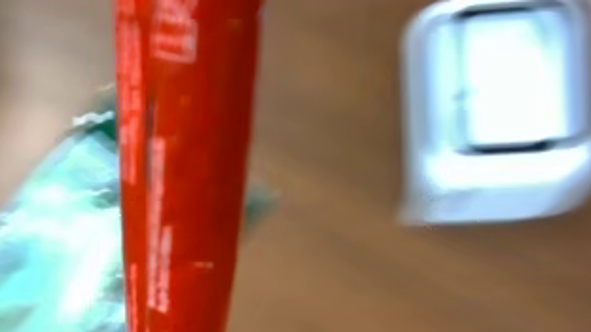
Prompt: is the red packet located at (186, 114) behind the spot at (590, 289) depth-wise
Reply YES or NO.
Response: NO

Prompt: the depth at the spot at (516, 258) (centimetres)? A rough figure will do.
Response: about 43 centimetres

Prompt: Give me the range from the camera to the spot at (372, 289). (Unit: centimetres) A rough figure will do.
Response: about 41 centimetres

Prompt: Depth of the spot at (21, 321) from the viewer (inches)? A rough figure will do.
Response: about 15 inches

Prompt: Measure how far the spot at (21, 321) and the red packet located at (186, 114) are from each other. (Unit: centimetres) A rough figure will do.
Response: about 37 centimetres

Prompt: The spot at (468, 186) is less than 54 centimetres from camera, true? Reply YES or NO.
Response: YES

